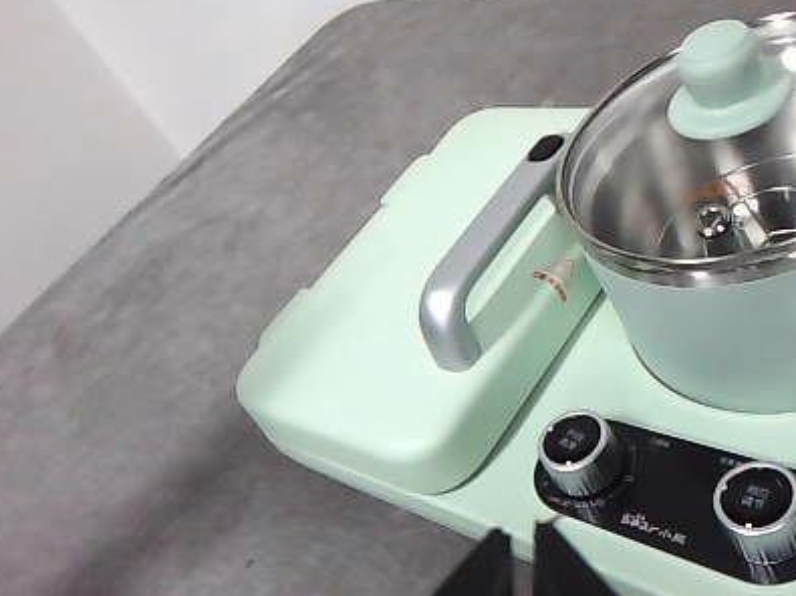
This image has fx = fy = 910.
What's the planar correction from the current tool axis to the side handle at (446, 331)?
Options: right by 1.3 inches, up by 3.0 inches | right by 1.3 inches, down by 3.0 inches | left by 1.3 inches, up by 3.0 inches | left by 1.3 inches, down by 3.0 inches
left by 1.3 inches, down by 3.0 inches
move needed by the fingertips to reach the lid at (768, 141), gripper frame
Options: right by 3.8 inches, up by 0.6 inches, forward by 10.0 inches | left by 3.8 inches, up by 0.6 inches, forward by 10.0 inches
right by 3.8 inches, up by 0.6 inches, forward by 10.0 inches
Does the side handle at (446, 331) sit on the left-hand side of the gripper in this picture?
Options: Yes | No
Yes
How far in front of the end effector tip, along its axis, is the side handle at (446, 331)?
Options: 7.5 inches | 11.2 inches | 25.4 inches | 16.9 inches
11.2 inches
